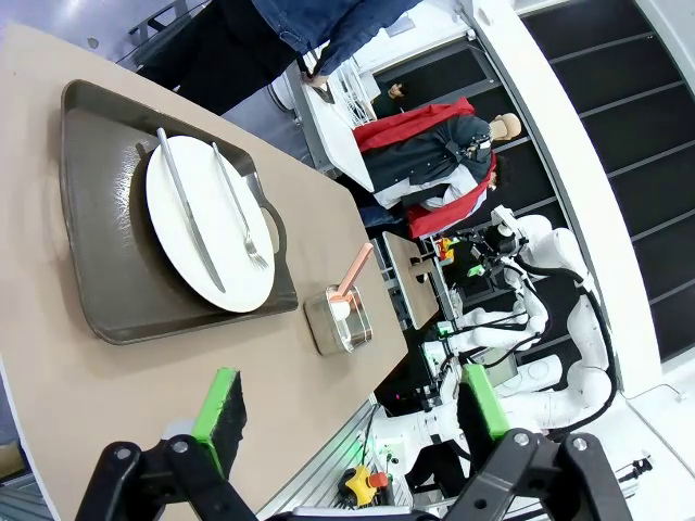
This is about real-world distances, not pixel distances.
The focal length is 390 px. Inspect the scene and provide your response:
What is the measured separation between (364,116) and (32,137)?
2233 mm

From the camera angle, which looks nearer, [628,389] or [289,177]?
[289,177]

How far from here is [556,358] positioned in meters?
4.150

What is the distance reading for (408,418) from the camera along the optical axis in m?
1.114

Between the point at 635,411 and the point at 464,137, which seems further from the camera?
the point at 635,411

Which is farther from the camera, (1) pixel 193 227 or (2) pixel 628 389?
(2) pixel 628 389

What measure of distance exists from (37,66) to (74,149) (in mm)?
116

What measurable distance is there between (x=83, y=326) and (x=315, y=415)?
404mm

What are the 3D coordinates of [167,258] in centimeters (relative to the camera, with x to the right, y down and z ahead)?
(-20.4, -0.9, 42.0)

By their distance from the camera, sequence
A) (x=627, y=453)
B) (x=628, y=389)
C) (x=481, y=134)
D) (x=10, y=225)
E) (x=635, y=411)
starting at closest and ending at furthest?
(x=10, y=225), (x=481, y=134), (x=627, y=453), (x=635, y=411), (x=628, y=389)

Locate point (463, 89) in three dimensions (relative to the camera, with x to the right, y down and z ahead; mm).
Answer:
(1570, -2389, 4809)

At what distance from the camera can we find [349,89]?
2132 millimetres

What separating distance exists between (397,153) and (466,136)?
0.389 metres

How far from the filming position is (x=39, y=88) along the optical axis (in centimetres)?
29.5

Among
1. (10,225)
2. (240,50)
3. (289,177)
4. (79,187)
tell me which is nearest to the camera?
(10,225)

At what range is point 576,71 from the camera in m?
3.962

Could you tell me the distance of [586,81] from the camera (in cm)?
391.3

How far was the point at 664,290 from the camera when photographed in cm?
359.5

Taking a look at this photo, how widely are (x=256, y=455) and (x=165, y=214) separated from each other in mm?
307

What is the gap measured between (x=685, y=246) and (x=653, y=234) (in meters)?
0.505

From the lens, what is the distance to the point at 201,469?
0.092 m

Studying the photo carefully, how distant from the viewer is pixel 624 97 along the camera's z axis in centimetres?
372.2

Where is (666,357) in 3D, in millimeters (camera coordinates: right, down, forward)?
(3854, 1098, 3557)
